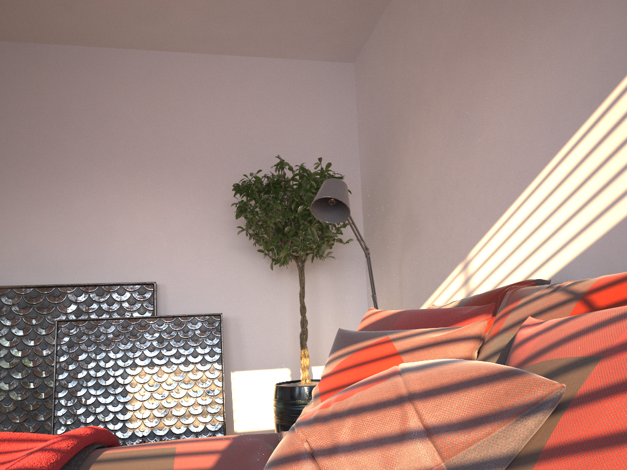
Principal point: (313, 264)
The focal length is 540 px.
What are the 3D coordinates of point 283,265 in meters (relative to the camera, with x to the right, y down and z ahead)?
(-0.20, 0.00, 3.68)

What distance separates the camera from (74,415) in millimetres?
3272

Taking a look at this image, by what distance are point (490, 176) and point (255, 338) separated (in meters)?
2.08

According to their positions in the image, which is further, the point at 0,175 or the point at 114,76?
the point at 114,76

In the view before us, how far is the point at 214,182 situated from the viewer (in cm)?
386

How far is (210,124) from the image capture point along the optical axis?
3906mm

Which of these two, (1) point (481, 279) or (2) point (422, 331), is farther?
(1) point (481, 279)

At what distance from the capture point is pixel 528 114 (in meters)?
2.05

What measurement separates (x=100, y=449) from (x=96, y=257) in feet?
7.11

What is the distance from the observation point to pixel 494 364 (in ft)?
3.04

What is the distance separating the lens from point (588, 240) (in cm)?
175

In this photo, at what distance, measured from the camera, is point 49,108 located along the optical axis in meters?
3.68

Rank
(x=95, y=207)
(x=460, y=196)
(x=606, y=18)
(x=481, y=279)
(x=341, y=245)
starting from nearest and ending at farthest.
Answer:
(x=606, y=18)
(x=481, y=279)
(x=460, y=196)
(x=95, y=207)
(x=341, y=245)

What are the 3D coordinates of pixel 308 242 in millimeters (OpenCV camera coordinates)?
(-32, -139, 3313)

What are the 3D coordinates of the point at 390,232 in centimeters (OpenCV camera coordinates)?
(50, -21, 351)

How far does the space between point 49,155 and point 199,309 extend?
56.7 inches

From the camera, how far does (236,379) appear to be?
12.2 ft

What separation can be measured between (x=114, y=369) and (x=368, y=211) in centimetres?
202

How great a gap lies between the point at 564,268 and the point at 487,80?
938mm

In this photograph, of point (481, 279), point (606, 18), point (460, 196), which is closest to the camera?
point (606, 18)

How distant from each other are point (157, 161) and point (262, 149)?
756mm

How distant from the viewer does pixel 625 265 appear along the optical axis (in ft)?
5.27
